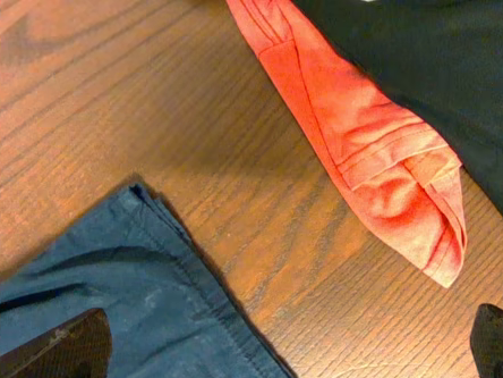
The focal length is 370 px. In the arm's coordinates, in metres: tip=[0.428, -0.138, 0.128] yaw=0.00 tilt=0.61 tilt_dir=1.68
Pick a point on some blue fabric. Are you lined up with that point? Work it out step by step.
Blue fabric: at (192, 361)
Spot straight below the gripper: (305, 297)
Gap right in the picture ≈ -0.070 m
Gap up in the picture ≈ -0.040 m
Picture right, in the arm's axes = (cos(yaw), sin(yaw)) = (cos(0.00), sin(0.00)) = (1.000, 0.000)
Picture up, in the arm's axes = (-sin(yaw), cos(yaw)) = (0.000, 1.000)
Move = gap right * picture right + gap up * picture up = -0.070 * (1.000, 0.000) + (-0.040) * (0.000, 1.000) = (-0.070, -0.040) m
Goal = tip + move = (0.428, -0.138) + (-0.070, -0.040) = (0.358, -0.178) m
Distance to move = sqrt((-0.070)^2 + (-0.040)^2) = 0.081 m
Lined up (within 0.02 m)? 0.081 >= 0.02, so no
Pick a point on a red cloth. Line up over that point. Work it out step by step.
Red cloth: at (390, 162)
Spot straight below the gripper: (305, 297)
Gap right in the picture ≈ 0.050 m
Gap up in the picture ≈ 0.078 m
Picture right, in the arm's axes = (cos(yaw), sin(yaw)) = (cos(0.00), sin(0.00)) = (1.000, 0.000)
Picture up, in the arm's axes = (-sin(yaw), cos(yaw)) = (0.000, 1.000)
Move = gap right * picture right + gap up * picture up = 0.050 * (1.000, 0.000) + 0.078 * (0.000, 1.000) = (0.050, 0.078) m
Goal = tip + move = (0.428, -0.138) + (0.050, 0.078) = (0.478, -0.060) m
Distance to move = sqrt(0.050^2 + 0.078^2) = 0.093 m
Lined up before the move (within 0.02 m)? 0.093 >= 0.02, so no
